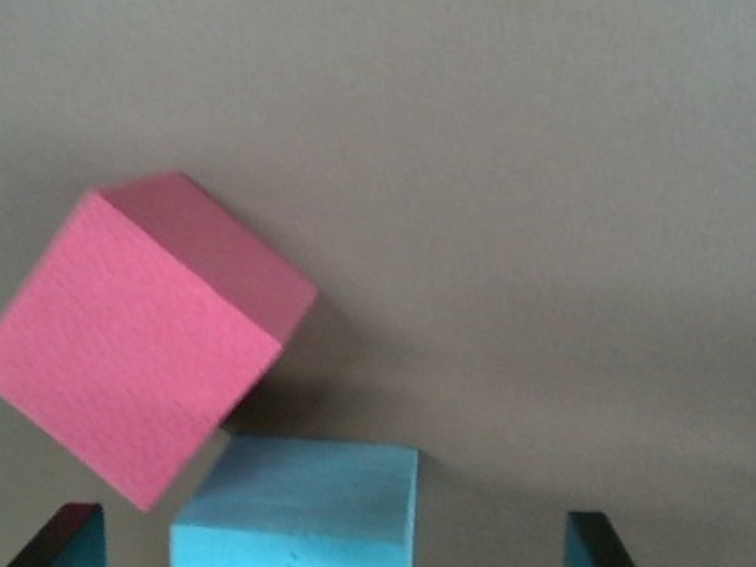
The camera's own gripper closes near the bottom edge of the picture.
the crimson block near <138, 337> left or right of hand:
left
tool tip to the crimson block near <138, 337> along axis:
3.0 centimetres
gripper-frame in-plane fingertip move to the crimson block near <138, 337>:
left: 5.0 centimetres, up: 3.9 centimetres
